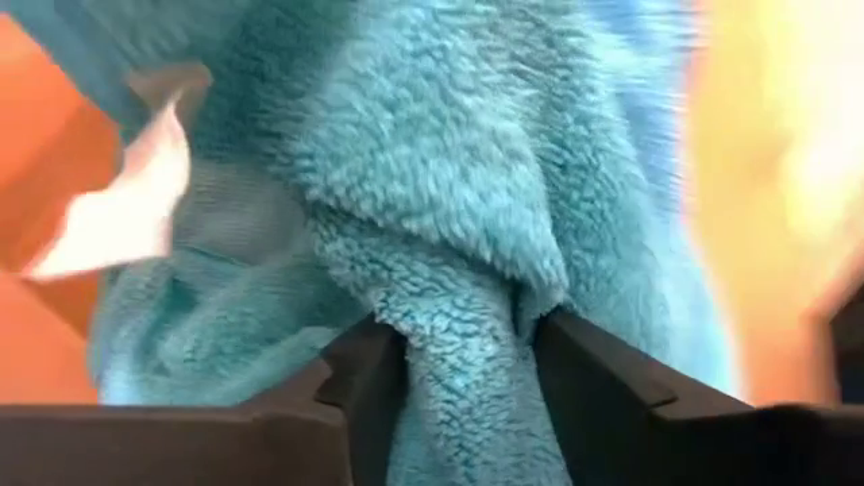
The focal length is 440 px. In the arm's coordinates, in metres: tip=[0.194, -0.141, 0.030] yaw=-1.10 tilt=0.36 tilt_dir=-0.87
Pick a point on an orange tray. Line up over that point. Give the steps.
Orange tray: at (39, 176)
Going straight down, the gripper lands at: (475, 323)
Gap right in the image ~ -0.098 m
Gap up in the image ~ 0.036 m
Image right, in the arm's axes = (cos(yaw), sin(yaw)) = (cos(-1.10), sin(-1.10)) = (0.454, -0.891)
Image up, in the arm's axes = (-sin(yaw), cos(yaw)) = (0.891, 0.454)
Move = gap right * image right + gap up * image up = -0.098 * (0.454, -0.891) + 0.036 * (0.891, 0.454) = (-0.012, 0.104) m
New position = tip + move = (0.194, -0.141) + (-0.012, 0.104) = (0.182, -0.037) m
Length of the move = sqrt((-0.012)**2 + 0.104**2) = 0.105 m
Already lined up (within 0.02 m)? 0.105 >= 0.02, so no
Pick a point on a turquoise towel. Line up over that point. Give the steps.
Turquoise towel: at (459, 392)
Going straight down, the gripper lands at: (475, 323)
Gap right in the image ~ -0.014 m
Gap up in the image ~ -0.003 m
Image right, in the arm's axes = (cos(yaw), sin(yaw)) = (cos(-1.10), sin(-1.10)) = (0.454, -0.891)
Image up, in the arm's axes = (-sin(yaw), cos(yaw)) = (0.891, 0.454)
Move = gap right * image right + gap up * image up = -0.014 * (0.454, -0.891) + (-0.003) * (0.891, 0.454) = (-0.009, 0.011) m
New position = tip + move = (0.194, -0.141) + (-0.009, 0.011) = (0.185, -0.130) m
Length of the move = sqrt((-0.009)**2 + 0.011**2) = 0.014 m
Already lined up (within 0.02 m)? 0.014 < 0.02, so yes
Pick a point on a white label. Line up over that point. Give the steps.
White label: at (128, 203)
Going straight down, the gripper lands at: (475, 323)
Gap right in the image ~ -0.079 m
Gap up in the image ~ 0.030 m
Image right, in the arm's axes = (cos(yaw), sin(yaw)) = (cos(-1.10), sin(-1.10)) = (0.454, -0.891)
Image up, in the arm's axes = (-sin(yaw), cos(yaw)) = (0.891, 0.454)
Move = gap right * image right + gap up * image up = -0.079 * (0.454, -0.891) + 0.030 * (0.891, 0.454) = (-0.009, 0.084) m
New position = tip + move = (0.194, -0.141) + (-0.009, 0.084) = (0.185, -0.057) m
Length of the move = sqrt((-0.009)**2 + 0.084**2) = 0.084 m
Already lined up (within 0.02 m)? 0.084 >= 0.02, so no
